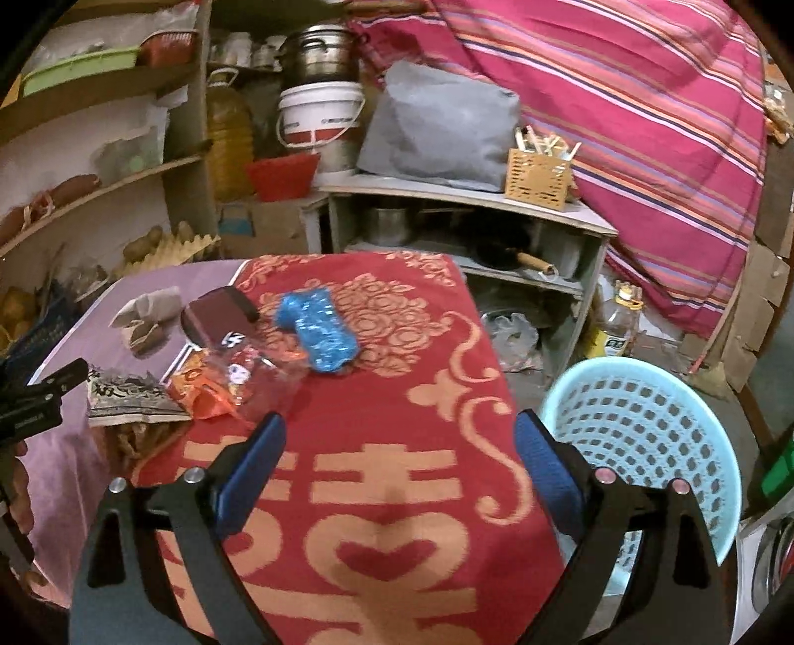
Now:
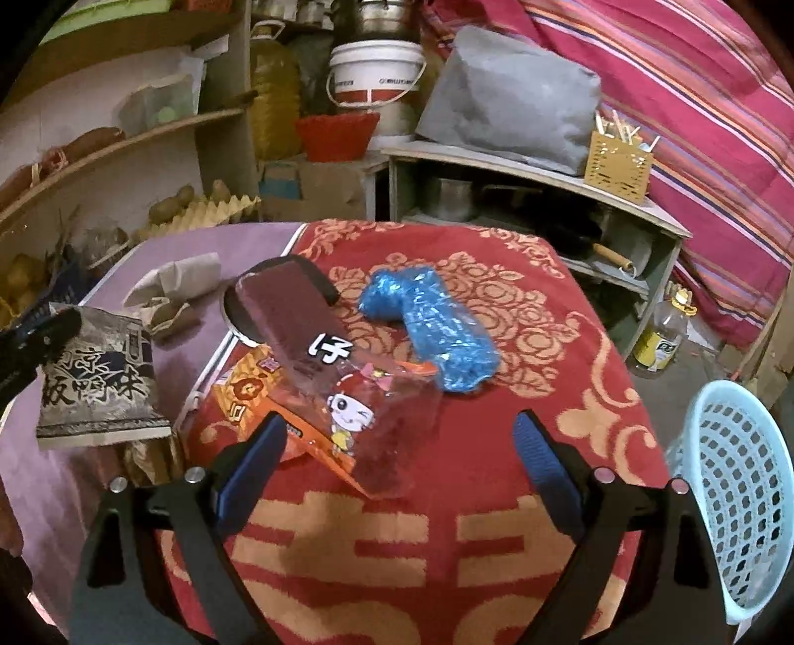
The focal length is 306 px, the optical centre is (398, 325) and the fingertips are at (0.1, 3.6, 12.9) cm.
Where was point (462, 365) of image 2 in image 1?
[328, 352]
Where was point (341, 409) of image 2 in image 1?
[233, 372]
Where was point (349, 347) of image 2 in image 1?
[243, 338]
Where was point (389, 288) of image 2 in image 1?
[289, 303]
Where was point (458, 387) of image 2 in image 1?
[326, 368]
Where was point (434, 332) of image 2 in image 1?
[312, 331]
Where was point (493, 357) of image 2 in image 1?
[351, 345]
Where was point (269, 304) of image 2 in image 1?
[205, 319]
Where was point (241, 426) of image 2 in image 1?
[187, 397]
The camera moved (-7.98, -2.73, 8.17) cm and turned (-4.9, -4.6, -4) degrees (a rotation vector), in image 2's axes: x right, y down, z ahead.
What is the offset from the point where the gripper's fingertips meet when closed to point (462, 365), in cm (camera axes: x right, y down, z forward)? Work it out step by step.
Match in image 1: (328, 352)
Lens distortion: small
With the camera's turn undone = (328, 352) rotated by (4.9, 4.6, 4) degrees = (353, 322)
Parallax in x = 353 - 462 = -109 px
Pixels from centre = 353 - 398 = -45 px
Depth = (focal length * move right - pixels from centre * move ahead) / parallax = (306 * (-7.98) - (-45) * 8.17) / (-109) = (-2441.88 - (-367.65)) / (-109) = -2074.23 / (-109) = 19.0 cm
Right of the camera = (x - centre x) * depth / focal length = (462 - 398) * 19.0 / 306 = 4.0 cm
Down from the camera = (y - centre y) * depth / focal length = (365 - 325) * 19.0 / 306 = 2.5 cm
Offset = (right, down, depth) - fingertips = (4.0, 2.5, 19.0) - (0.1, 3.6, 12.9) = (3.9, -1.1, 6.1) cm
Would the fingertips close on that exact spot? no
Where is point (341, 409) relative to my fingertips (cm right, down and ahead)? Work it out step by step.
Match in image 1: (233, 372)
Lens distortion: too large to triangulate
Estimated depth: about 12.6 cm
Right of the camera: about -2.4 cm
Down from the camera: about 3.6 cm
Offset = (right, down, depth) - fingertips = (-2.4, 3.6, 12.6) - (0.1, 3.6, 12.9) = (-2.5, 0.0, -0.3) cm
Would the fingertips close on that exact spot? maybe
